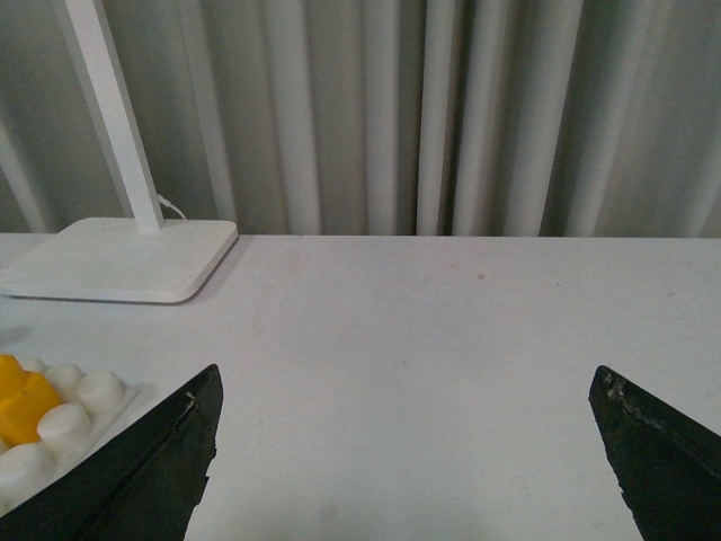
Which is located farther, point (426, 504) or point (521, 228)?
point (521, 228)

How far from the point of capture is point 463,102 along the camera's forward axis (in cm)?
49.5

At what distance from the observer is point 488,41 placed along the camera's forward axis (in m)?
0.45

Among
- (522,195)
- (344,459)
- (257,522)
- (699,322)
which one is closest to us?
(257,522)

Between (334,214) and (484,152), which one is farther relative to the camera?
(334,214)

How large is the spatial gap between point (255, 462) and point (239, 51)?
1.431 feet

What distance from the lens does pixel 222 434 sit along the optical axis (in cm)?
30.3

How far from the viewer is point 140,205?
0.52m

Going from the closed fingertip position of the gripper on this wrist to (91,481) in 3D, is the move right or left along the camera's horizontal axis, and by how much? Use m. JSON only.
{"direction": "left", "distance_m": 0.047}

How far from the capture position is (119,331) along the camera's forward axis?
402 millimetres

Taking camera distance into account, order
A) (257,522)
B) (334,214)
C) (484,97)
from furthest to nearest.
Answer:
(334,214) → (484,97) → (257,522)

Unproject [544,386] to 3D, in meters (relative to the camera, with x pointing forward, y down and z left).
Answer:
(0.334, 0.082, -0.138)

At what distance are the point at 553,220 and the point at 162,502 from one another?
0.59 meters

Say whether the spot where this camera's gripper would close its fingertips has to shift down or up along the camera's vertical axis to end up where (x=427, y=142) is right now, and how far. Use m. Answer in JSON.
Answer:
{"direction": "up", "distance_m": 0.174}

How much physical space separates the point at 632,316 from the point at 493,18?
314 mm

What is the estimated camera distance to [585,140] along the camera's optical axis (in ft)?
1.67

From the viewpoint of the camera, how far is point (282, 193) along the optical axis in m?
0.59

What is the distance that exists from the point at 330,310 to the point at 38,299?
299mm

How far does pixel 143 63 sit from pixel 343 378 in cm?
44.2

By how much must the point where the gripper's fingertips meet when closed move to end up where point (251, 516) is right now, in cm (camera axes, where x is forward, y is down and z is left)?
(15.3, 11.4, 7.0)

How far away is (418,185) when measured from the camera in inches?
21.60

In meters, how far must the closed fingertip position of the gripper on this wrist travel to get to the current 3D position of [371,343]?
0.28

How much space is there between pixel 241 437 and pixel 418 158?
381mm

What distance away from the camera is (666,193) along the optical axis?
21.66 inches

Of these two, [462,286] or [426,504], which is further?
[462,286]

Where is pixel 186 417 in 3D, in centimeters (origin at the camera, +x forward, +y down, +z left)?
(8.1, 2.6, 3.2)

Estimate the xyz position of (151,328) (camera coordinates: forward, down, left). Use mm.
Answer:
(406, 48, 190)
